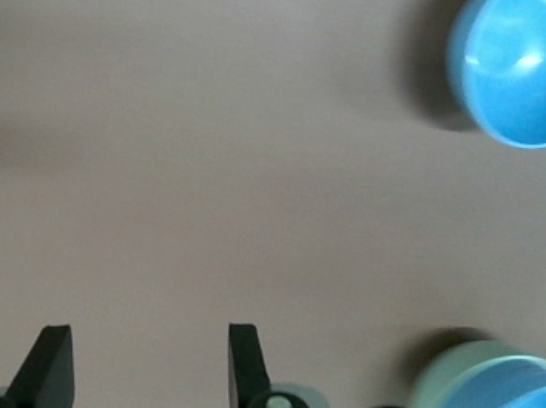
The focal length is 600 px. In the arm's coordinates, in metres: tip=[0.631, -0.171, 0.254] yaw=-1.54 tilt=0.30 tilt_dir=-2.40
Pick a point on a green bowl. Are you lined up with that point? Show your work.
Green bowl: at (446, 377)
Spot straight below the gripper: (96, 108)
Offset right in the picture ≈ 0.265 m
Offset up in the picture ≈ -0.236 m
Picture right, in the arm's axes = (cos(yaw), sin(yaw)) = (cos(-1.54), sin(-1.54)) = (0.031, -1.000)
Picture up, in the arm's axes = (-sin(yaw), cos(yaw)) = (1.000, 0.031)
Move = offset right * picture right + offset up * picture up = 0.265 * (0.031, -1.000) + (-0.236) * (1.000, 0.031) = (-0.228, -0.272) m
Goal = tip + move = (0.631, -0.171) + (-0.228, -0.272) = (0.403, -0.443) m
Distance to move = sqrt((-0.228)^2 + (-0.272)^2) = 0.355 m
Lined up (within 0.02 m)? 0.355 >= 0.02, so no
